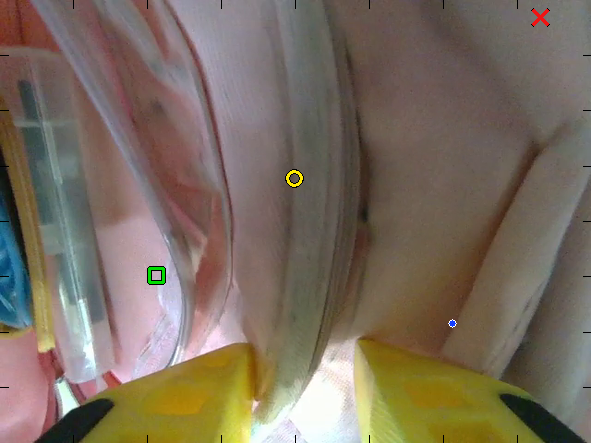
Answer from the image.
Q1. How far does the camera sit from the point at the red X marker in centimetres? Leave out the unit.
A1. 5.8

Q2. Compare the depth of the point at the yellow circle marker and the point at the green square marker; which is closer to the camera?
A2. point at the yellow circle marker

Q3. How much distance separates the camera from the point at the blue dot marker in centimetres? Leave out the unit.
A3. 7.9

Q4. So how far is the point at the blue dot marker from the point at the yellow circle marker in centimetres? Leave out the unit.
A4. 4.7

